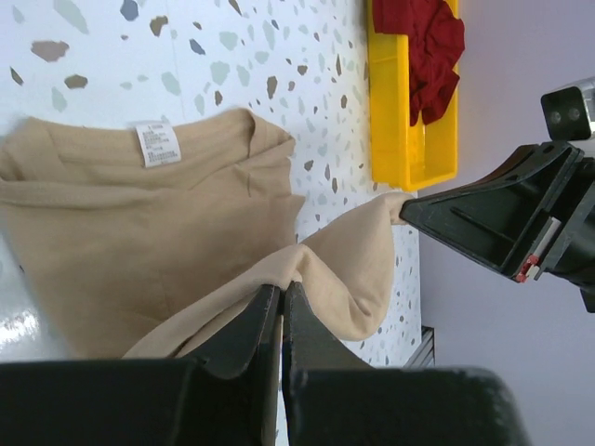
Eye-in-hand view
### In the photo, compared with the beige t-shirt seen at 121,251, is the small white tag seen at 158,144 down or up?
up

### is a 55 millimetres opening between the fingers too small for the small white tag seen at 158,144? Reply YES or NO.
NO

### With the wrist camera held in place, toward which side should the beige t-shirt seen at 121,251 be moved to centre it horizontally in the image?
right

